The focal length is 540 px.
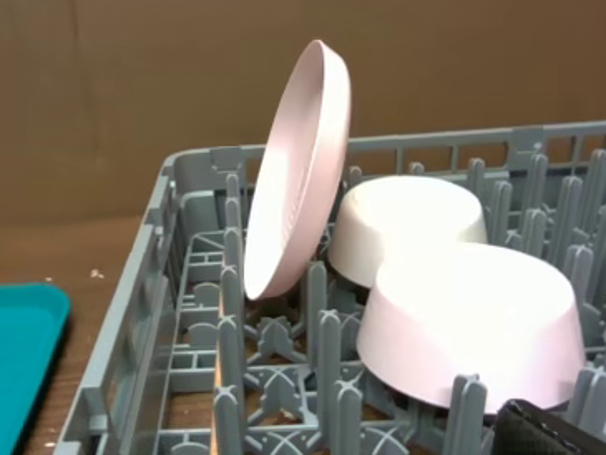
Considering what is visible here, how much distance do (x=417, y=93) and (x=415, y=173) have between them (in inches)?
5.03

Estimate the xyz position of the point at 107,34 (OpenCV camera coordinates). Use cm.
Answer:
(-20.1, -19.9, 53.1)

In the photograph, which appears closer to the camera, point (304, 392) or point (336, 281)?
point (304, 392)

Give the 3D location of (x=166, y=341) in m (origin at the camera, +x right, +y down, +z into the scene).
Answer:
(-0.091, 0.075, 0.348)

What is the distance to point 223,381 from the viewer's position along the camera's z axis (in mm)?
275

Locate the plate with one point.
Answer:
(298, 168)

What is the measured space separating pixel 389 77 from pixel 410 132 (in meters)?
0.066

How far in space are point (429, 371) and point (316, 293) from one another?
3.29 inches

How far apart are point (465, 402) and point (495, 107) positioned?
444 mm

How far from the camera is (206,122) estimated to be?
1.895 feet

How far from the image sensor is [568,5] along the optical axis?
0.572m

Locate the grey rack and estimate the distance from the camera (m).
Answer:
(141, 367), 0.287 m

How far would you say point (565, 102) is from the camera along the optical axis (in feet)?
2.007

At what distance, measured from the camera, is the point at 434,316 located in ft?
0.876

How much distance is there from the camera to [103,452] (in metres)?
0.205

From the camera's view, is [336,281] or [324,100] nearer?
[324,100]

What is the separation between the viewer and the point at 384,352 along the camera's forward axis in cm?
28.1

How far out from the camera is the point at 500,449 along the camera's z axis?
97mm

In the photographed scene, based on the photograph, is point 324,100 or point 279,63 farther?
point 279,63
